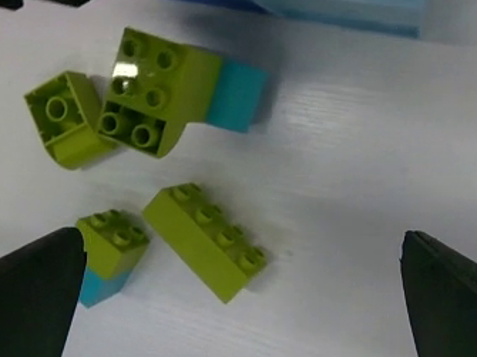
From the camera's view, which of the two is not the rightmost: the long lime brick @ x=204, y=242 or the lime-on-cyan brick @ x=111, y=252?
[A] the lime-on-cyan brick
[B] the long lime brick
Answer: [A] the lime-on-cyan brick
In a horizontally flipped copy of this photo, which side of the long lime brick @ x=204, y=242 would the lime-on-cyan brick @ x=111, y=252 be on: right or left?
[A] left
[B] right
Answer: [B] right
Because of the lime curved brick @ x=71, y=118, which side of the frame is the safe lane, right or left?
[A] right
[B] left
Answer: [A] right
